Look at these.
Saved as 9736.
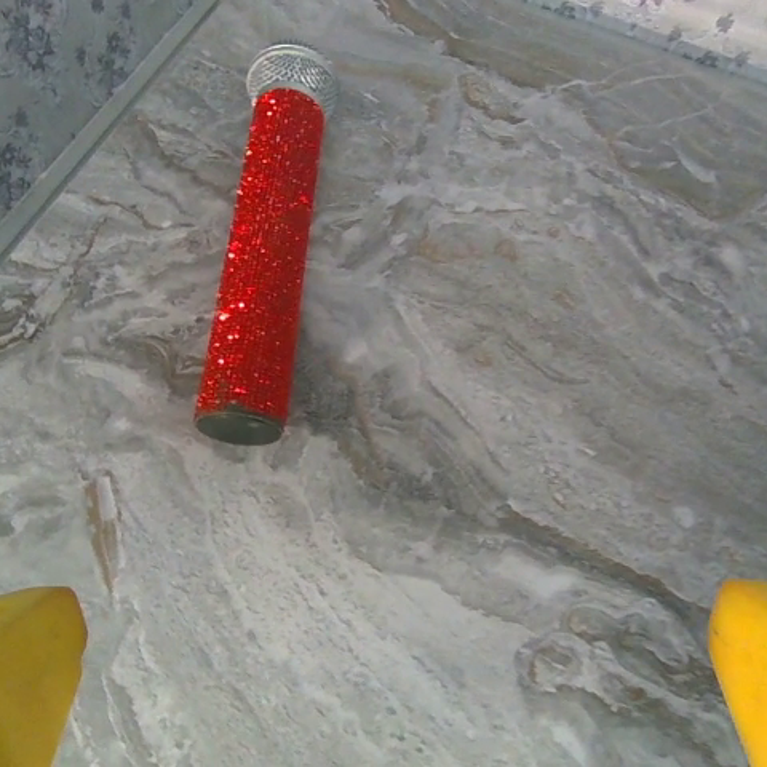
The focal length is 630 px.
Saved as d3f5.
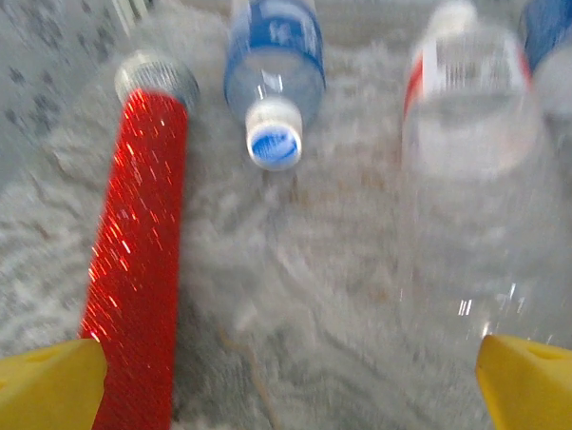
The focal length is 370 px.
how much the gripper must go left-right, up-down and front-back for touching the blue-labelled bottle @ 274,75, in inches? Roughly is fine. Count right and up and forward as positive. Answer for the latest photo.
0, 2, 6
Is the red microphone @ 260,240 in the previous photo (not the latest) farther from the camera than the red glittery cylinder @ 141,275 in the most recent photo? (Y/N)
Y
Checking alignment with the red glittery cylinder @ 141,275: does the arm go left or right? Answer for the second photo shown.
left
